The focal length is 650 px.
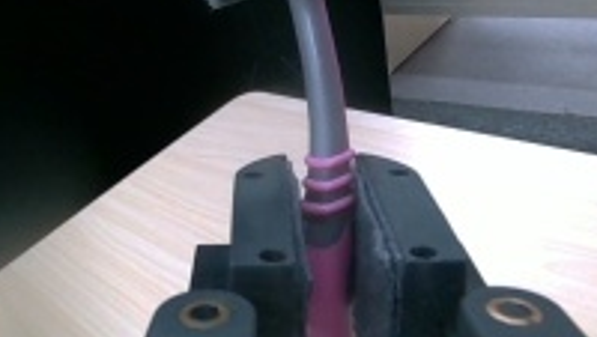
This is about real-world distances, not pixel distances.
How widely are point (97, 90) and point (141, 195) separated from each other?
0.784m

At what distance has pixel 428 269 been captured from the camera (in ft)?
0.249

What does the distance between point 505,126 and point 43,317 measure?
4.824 ft

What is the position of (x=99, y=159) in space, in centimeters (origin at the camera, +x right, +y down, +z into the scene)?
(-41.5, -1.9, 133.5)

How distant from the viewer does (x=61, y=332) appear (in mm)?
466

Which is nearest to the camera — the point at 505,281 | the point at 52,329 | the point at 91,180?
the point at 505,281

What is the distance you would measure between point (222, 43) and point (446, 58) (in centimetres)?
88.7

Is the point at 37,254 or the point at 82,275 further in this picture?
the point at 37,254

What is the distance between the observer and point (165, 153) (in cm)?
64.8

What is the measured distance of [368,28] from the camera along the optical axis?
142.8 cm

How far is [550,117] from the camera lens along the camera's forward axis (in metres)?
1.717

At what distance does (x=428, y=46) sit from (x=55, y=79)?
1351mm

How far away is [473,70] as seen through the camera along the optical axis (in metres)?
1.997

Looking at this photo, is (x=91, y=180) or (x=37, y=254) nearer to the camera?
(x=37, y=254)

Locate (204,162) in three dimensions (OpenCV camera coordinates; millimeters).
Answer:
(-90, -6, 611)

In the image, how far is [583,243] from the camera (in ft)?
1.308

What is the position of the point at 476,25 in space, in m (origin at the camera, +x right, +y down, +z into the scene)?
(0.595, -0.484, 2.225)

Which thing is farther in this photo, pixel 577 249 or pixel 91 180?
pixel 91 180

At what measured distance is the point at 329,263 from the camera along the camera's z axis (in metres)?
0.095

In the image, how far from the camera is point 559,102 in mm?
1738

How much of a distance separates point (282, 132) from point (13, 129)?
0.788 metres

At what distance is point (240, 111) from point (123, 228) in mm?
186

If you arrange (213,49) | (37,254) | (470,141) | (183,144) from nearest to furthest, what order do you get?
(470,141), (37,254), (183,144), (213,49)
